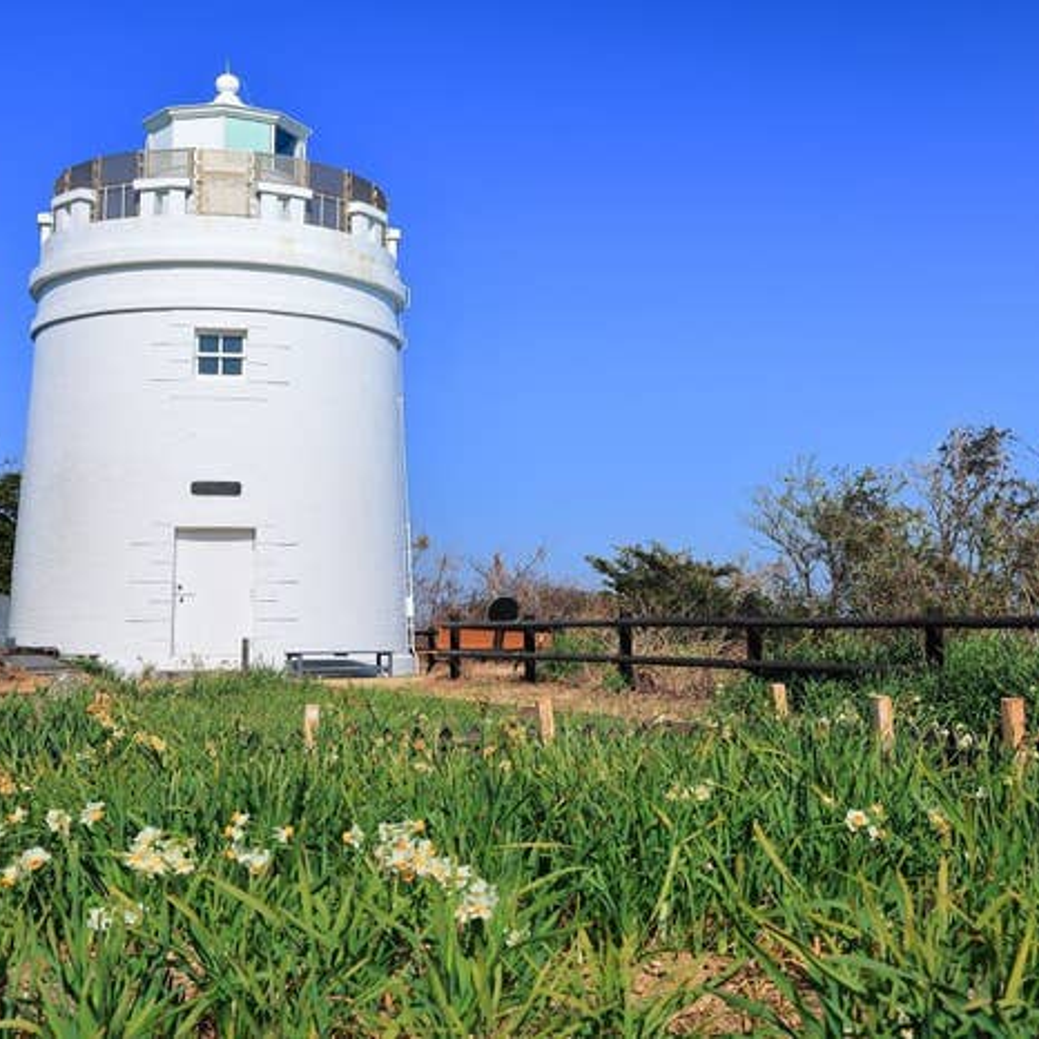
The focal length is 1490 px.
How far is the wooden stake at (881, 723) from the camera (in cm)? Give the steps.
Edge pixels: (880, 693), (886, 753)
Real span: about 25.1 cm
Span in pixels = sqrt((886 - 880)^2 + (753 - 693)^2) = 60 px
Distance = focal length * real span / span in pixels = 1490 * 25.1 / 60 = 623.3 cm
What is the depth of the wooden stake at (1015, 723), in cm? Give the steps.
Edge pixels: (1012, 695), (1016, 752)
Real span: about 22.9 cm
Span in pixels = sqrt((1016 - 1012)^2 + (752 - 695)^2) = 57 px
Distance = focal length * real span / span in pixels = 1490 * 22.9 / 57 = 598.6 cm
